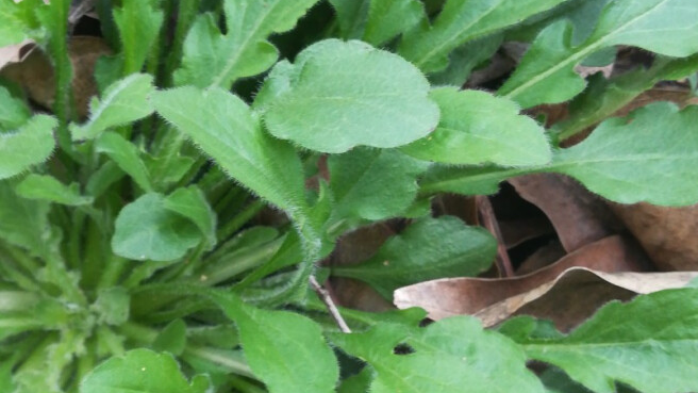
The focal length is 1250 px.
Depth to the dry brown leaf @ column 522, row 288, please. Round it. Looks like 24 cm.
